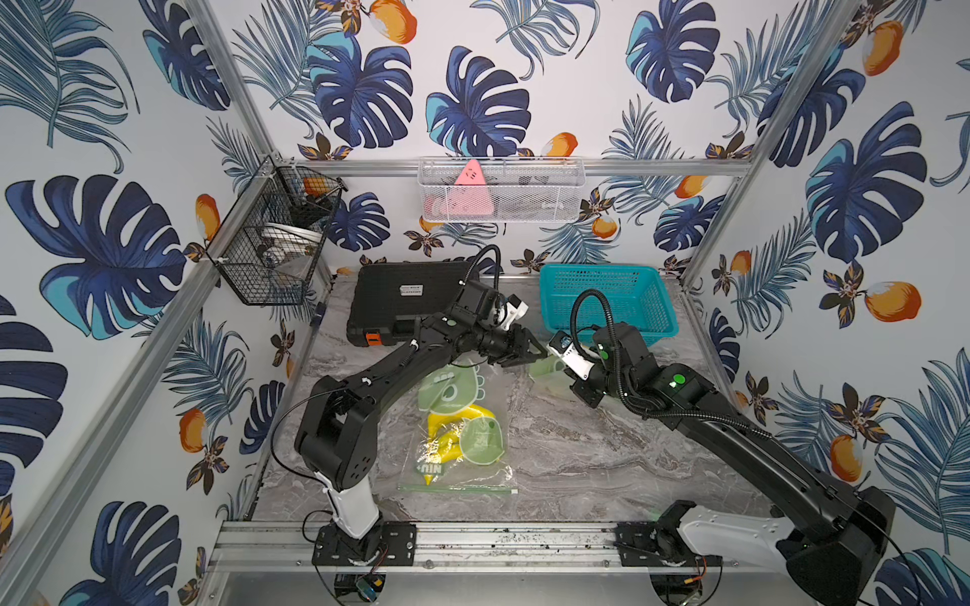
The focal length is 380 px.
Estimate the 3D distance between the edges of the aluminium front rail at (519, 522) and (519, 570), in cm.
8.4
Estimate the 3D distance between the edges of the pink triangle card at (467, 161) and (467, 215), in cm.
12.8
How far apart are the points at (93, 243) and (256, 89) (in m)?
0.502
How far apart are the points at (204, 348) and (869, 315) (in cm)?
122.6
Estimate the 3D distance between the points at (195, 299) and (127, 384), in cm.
18.2
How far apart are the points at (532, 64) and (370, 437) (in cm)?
78.7
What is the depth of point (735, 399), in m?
1.022
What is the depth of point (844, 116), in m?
0.721
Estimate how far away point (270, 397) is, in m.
0.968
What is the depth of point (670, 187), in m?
1.023
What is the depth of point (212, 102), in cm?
76.9
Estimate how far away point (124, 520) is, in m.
0.565
